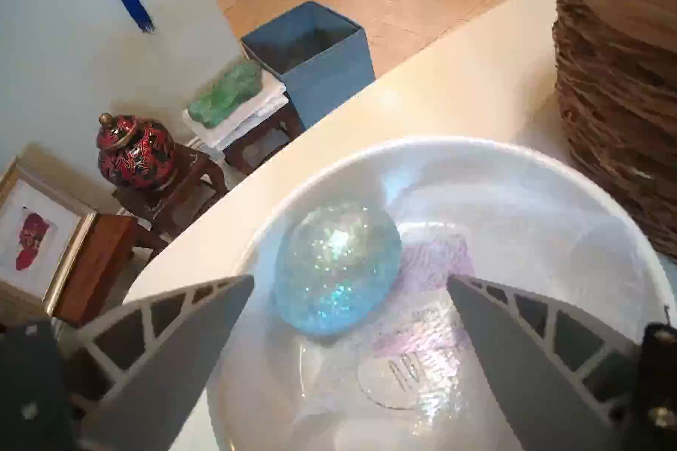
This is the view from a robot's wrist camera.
Prompt: Give me the width of the blue glitter egg, please. Answer in centimetres. Number only.
Response: 4.4

Prompt: How much distance separates the camera from the blue glitter egg? Answer in centimetres. Number only.
Response: 12.0

